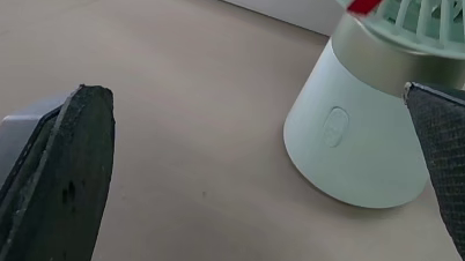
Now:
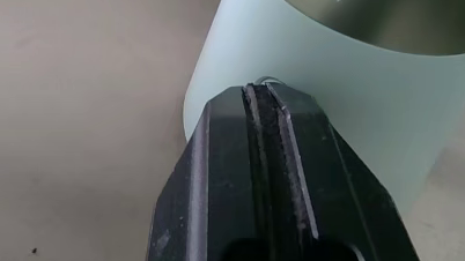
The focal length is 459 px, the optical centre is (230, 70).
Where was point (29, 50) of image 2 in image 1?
[202, 94]
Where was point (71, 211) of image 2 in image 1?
[223, 178]
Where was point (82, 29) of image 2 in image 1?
[231, 88]
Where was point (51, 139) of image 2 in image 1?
[213, 143]
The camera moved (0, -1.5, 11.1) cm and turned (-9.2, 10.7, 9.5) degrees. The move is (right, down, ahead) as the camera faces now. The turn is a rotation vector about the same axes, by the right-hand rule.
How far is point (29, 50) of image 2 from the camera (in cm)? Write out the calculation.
Same point in image 1: (202, 94)
Lens distortion: small
Without the rotation = (202, 94) rotated by (9.2, -10.7, -9.5) degrees = (112, 32)
Disparity in x = 112 − 29 = 83 px
Pixels from centre = 112 − 230 = -118 px
Depth = (focal length × move right − pixels from centre × move ahead) ÷ disparity = (459 × 0 − (-118) × 11.1) ÷ 83 = (0 − (-1309.8)) ÷ 83 = 1309.8 ÷ 83 = 15.8 cm
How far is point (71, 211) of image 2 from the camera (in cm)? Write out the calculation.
Same point in image 1: (223, 178)
Lens distortion: small
Without the rotation = (223, 178) rotated by (9.2, -10.7, -9.5) degrees = (149, 110)
Disparity in y = 110 − 211 = -101 px
Pixels from centre = 110 − 70 = 40 px
Depth = (focal length × move down − pixels from centre × move ahead) ÷ disparity = (459 × (-1.5) − 40 × 11.1) ÷ (-101) = (-688.5 − 444) ÷ (-101) = -1132.5 ÷ (-101) = 11.2 cm
